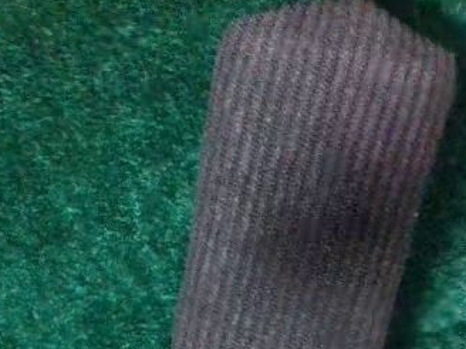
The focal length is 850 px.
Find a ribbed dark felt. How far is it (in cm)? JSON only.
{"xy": [333, 97], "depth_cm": 20.0}
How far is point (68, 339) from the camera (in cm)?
25.5
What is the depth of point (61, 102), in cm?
23.4
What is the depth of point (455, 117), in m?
0.225
